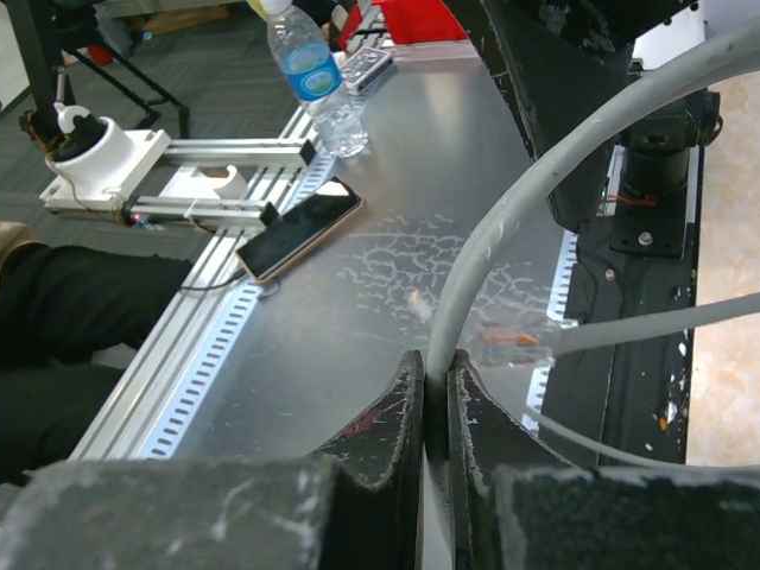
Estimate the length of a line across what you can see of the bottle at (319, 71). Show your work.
Actual size ≈ 5.9 cm
Opposite edges: (291, 85), (335, 64)
Apparent size = sqrt((335 - 291)^2 + (85 - 64)^2) = 49 px
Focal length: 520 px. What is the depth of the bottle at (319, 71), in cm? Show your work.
Distance from the camera = focal length * actual size / apparent size = 520 * 5.9 / 49 = 62.6 cm
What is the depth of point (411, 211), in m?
0.63
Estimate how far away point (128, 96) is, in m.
2.50
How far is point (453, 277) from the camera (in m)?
0.12
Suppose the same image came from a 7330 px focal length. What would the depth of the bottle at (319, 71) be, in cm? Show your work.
Distance from the camera = focal length * actual size / apparent size = 7330 * 5.9 / 49 = 882.6 cm
